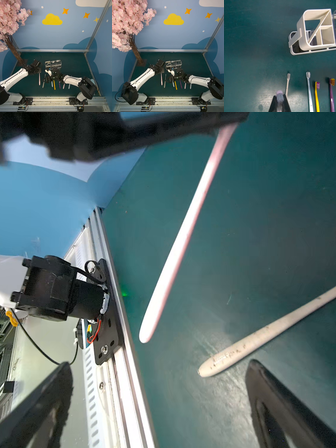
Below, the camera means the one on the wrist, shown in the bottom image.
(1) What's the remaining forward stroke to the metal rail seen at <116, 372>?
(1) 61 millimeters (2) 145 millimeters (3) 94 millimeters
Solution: 2
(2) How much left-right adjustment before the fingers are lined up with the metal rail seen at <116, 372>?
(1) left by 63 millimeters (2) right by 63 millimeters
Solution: 1
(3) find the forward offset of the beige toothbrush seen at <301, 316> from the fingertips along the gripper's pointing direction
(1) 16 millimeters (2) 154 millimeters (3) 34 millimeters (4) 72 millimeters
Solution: 4
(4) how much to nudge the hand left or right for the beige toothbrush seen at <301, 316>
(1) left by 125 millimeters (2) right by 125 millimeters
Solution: 2
